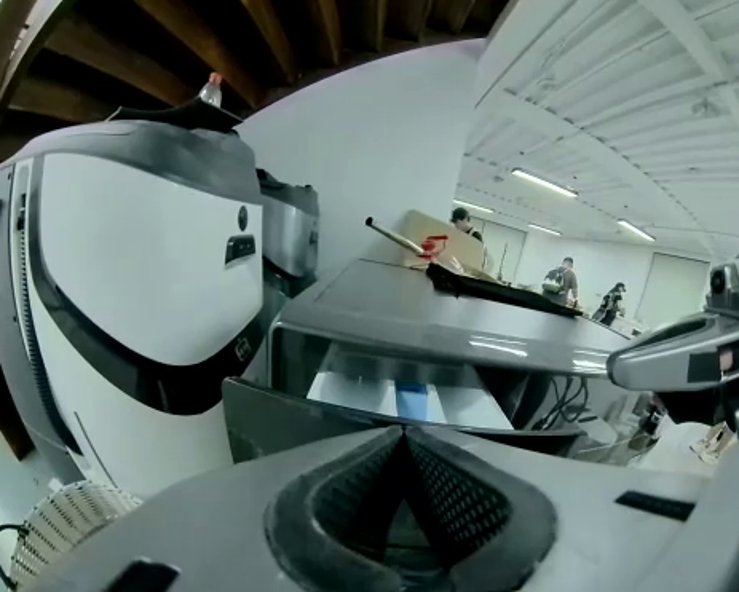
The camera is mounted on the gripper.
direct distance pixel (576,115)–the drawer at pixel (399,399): 9.6 feet
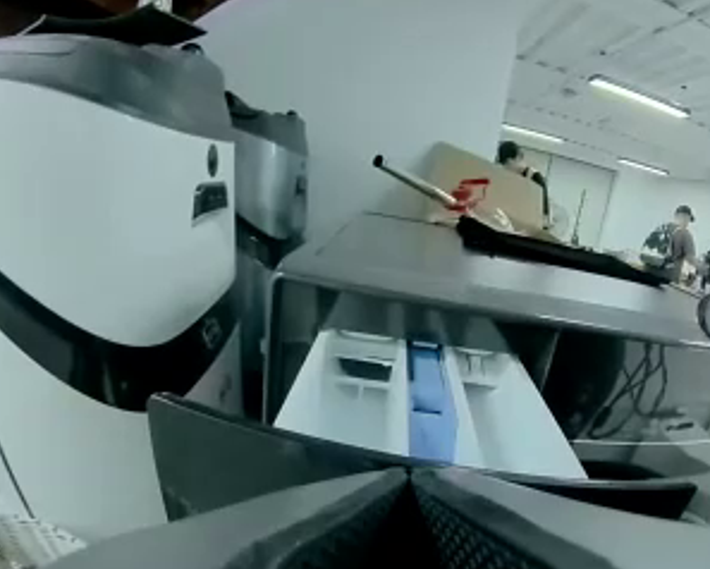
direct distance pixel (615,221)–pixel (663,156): 3.9 feet
